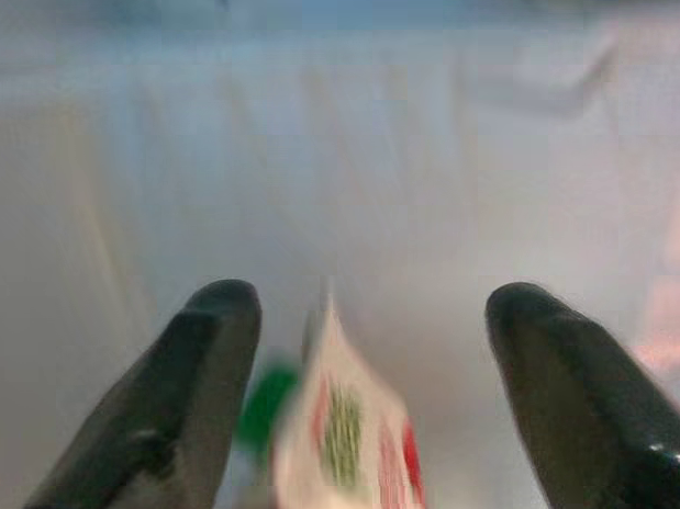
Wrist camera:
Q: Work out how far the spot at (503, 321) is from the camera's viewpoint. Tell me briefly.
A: The spot at (503, 321) appears at a camera distance of 9.4 cm.
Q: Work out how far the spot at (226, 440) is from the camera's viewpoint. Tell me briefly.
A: The spot at (226, 440) appears at a camera distance of 7.7 cm.
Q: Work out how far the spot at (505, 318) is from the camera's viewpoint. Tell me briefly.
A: The spot at (505, 318) appears at a camera distance of 9.3 cm.
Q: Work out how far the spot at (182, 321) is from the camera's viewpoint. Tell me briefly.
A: The spot at (182, 321) appears at a camera distance of 7.5 cm.
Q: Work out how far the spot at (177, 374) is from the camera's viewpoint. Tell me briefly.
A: The spot at (177, 374) appears at a camera distance of 6.3 cm.
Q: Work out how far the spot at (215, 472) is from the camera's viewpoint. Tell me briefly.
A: The spot at (215, 472) appears at a camera distance of 7.2 cm.
